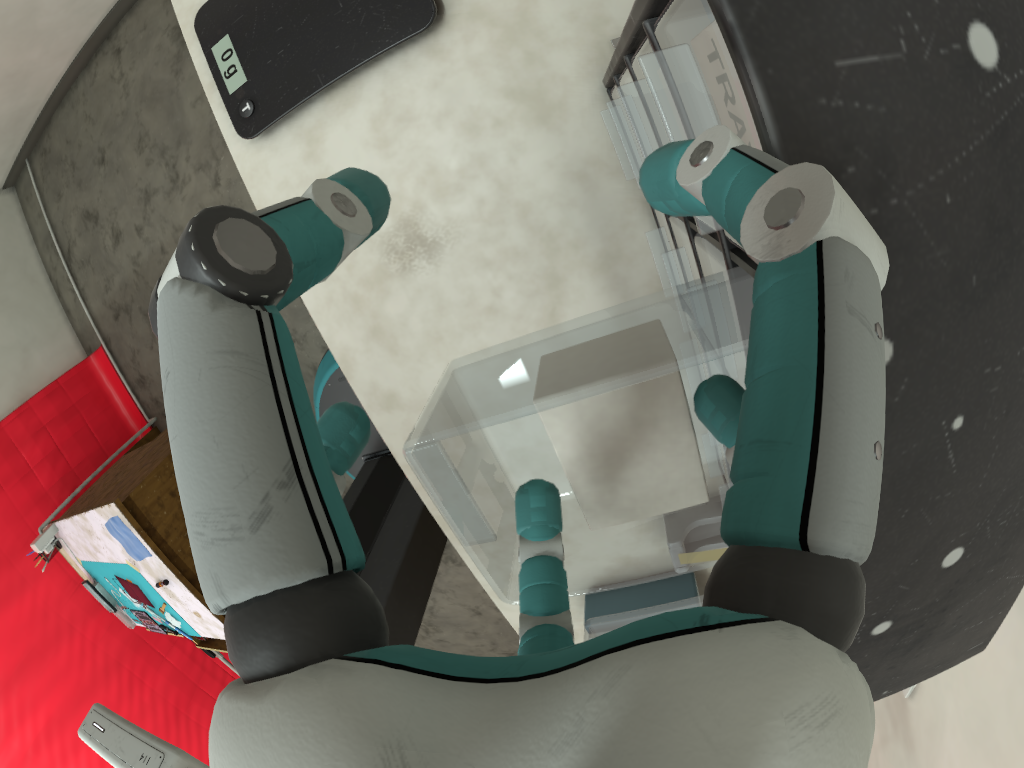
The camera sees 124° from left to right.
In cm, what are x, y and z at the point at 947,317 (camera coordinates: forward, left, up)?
(9.1, -12.0, 1.8)

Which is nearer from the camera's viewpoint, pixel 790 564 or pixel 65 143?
pixel 790 564

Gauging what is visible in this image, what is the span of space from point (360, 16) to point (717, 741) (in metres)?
0.448

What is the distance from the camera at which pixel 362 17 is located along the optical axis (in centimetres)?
29.5

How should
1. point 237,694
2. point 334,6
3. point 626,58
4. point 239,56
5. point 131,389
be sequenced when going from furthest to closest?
point 131,389 → point 239,56 → point 334,6 → point 626,58 → point 237,694

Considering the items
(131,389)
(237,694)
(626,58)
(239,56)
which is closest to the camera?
(237,694)

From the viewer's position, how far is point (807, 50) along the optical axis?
2.75 inches

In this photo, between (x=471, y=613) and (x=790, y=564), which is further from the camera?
(x=471, y=613)

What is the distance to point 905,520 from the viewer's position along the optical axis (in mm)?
125

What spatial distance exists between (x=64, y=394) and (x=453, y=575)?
6.571 feet

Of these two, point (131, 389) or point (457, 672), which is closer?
point (457, 672)

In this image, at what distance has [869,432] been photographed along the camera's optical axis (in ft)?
0.132

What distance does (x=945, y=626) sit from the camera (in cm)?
15.6

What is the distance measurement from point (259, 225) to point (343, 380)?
3.980 ft

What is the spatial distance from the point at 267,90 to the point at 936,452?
51.0 centimetres

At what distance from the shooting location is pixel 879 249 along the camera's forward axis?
0.169ft

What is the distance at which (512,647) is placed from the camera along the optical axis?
2190 mm

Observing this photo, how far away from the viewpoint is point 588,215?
0.377 meters

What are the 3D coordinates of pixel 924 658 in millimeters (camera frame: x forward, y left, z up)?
(172, -248, -165)

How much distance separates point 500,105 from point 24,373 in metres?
2.394

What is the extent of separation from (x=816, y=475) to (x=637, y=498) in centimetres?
14.0

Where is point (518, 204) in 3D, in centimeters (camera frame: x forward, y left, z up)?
(38.0, -0.5, 15.1)

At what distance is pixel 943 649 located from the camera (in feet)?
0.552
